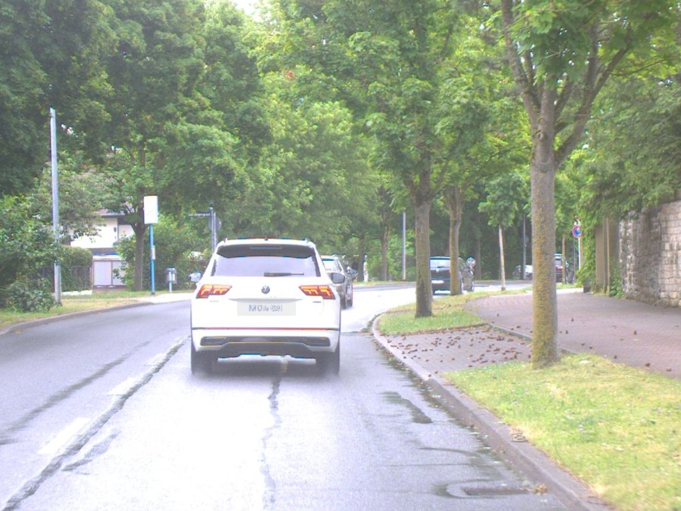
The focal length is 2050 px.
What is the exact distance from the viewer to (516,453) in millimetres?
15464

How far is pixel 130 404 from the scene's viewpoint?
19872 mm

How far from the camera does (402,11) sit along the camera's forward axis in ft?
136

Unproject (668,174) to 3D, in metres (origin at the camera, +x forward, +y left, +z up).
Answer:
(38.08, -6.05, 1.48)

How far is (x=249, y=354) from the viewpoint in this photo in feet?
77.8

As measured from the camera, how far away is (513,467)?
1464cm

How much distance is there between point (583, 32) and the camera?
778 inches

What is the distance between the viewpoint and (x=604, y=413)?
673 inches

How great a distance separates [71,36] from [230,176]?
34.1 metres

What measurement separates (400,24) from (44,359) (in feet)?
50.6

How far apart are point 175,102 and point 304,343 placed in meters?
31.4

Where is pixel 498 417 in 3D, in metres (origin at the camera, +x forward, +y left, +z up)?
(18.08, -1.39, -1.42)

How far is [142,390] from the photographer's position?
21858 mm

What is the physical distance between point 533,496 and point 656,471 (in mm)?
798

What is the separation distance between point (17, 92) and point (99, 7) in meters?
2.67

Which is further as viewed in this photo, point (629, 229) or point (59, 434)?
point (629, 229)

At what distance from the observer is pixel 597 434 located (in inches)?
601

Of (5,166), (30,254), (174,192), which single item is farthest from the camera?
(174,192)

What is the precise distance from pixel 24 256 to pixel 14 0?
11.6 metres

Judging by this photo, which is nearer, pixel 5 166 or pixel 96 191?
pixel 5 166

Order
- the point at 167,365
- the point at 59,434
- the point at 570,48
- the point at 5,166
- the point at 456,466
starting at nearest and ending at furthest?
the point at 456,466
the point at 59,434
the point at 570,48
the point at 167,365
the point at 5,166

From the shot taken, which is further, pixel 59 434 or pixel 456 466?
pixel 59 434

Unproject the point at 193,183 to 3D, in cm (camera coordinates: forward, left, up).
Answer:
(7336, 525, 258)
